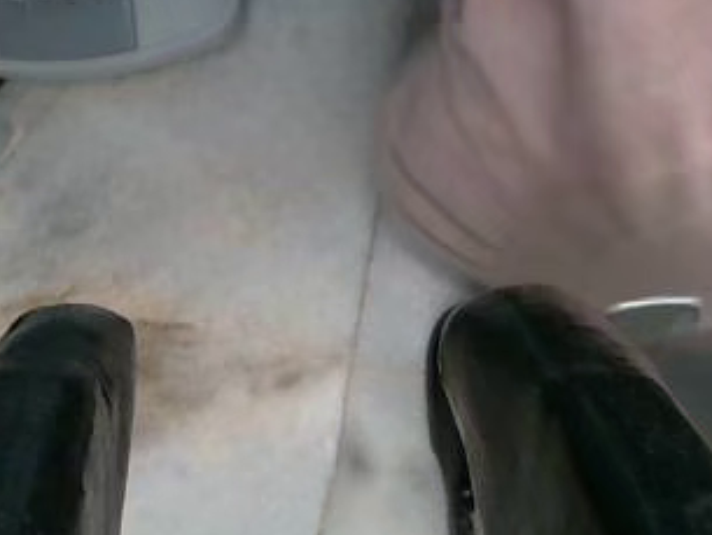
Where along the depth axis is the pink pillow at pixel [666, 75], counting from the camera (inches)? Round it. 12 inches.
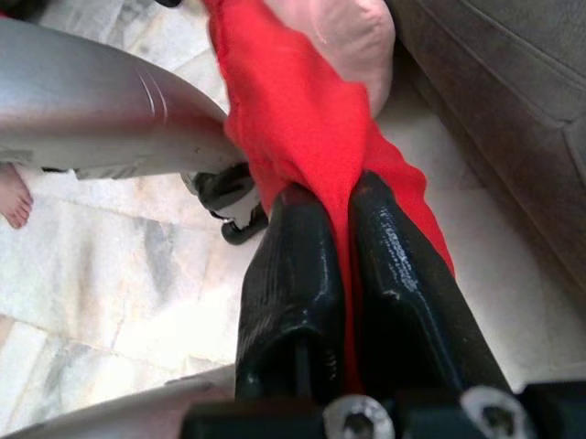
Where along the depth axis is the floor at pixel [119, 274], counting from the camera (inches)? Round it. 32 inches.
